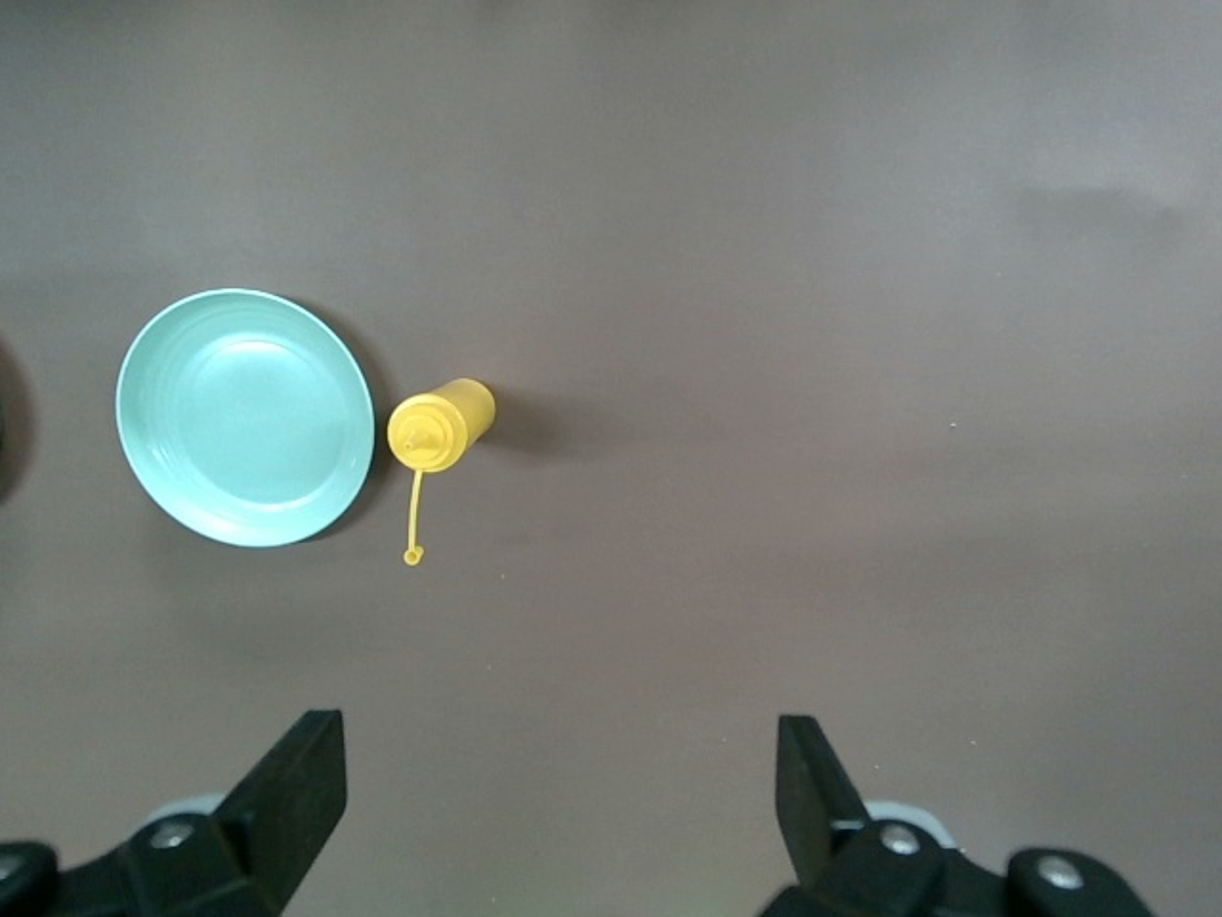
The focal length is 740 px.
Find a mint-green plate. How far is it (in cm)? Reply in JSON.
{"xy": [247, 417], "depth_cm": 58.2}
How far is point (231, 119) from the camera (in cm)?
54.3
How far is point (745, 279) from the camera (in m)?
0.561
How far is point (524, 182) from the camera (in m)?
0.549
